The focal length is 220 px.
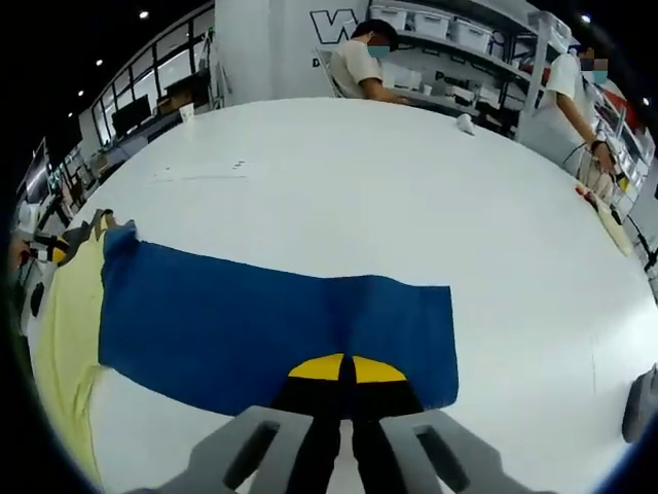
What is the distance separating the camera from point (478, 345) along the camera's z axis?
4.43 inches

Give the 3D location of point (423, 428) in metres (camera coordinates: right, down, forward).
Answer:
(0.026, 0.055, 0.050)

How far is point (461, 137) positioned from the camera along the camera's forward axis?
0.296 metres

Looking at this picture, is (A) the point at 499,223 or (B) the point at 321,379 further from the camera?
(A) the point at 499,223

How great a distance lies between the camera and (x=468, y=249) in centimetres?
16.2

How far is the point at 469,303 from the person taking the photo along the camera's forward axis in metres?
0.134

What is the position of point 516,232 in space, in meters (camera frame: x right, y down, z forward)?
(0.163, -0.023, 0.151)

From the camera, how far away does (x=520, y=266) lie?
13.2cm

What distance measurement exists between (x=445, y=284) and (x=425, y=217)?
80 millimetres

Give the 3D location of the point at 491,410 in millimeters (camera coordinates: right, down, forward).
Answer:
(91, 92, 81)

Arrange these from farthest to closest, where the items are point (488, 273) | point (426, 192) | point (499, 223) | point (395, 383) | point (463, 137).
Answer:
point (463, 137) → point (426, 192) → point (499, 223) → point (488, 273) → point (395, 383)

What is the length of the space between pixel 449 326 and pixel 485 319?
29mm

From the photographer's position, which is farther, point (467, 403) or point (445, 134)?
point (445, 134)

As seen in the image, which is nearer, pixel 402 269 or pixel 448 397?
pixel 448 397

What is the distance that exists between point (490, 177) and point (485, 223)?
0.091 metres

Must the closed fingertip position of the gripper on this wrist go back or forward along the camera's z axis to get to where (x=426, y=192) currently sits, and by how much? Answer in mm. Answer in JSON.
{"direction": "forward", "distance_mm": 100}

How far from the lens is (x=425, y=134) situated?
1.116ft

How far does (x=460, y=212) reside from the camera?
0.192 m

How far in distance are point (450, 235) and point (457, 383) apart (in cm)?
12.7

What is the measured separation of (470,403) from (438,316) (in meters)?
0.064

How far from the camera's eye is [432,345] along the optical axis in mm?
118

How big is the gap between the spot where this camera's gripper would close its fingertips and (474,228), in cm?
14.6

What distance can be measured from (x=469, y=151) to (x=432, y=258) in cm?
21.9

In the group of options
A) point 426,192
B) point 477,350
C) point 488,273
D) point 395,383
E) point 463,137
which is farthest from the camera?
point 463,137

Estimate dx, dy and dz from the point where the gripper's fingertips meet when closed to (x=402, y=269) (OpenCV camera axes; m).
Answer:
(0.040, -0.045, 0.046)

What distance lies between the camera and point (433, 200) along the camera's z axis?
0.709ft

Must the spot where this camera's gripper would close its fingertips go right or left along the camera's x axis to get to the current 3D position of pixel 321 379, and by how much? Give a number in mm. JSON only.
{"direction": "left", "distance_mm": 20}
